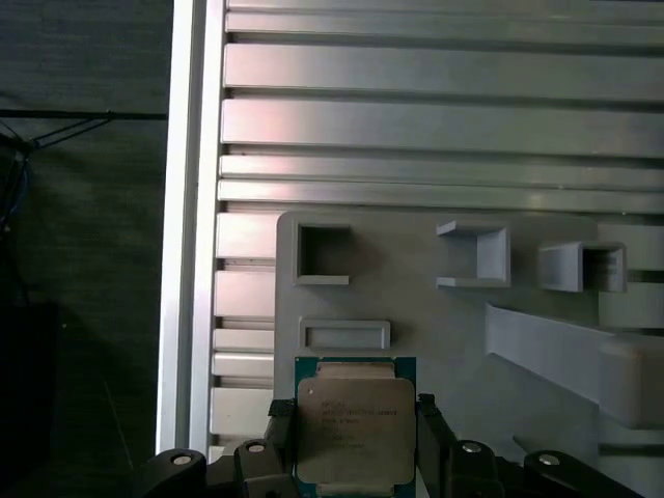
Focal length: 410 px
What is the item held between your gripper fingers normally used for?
It carries out a computer's instructions and calculations.

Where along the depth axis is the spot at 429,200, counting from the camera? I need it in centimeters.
28.4

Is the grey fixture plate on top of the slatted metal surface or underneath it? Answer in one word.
On

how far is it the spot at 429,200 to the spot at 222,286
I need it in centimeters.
15.4

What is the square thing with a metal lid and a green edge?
A computer processor (CPU)

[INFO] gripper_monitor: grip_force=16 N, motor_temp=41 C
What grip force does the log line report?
16 N

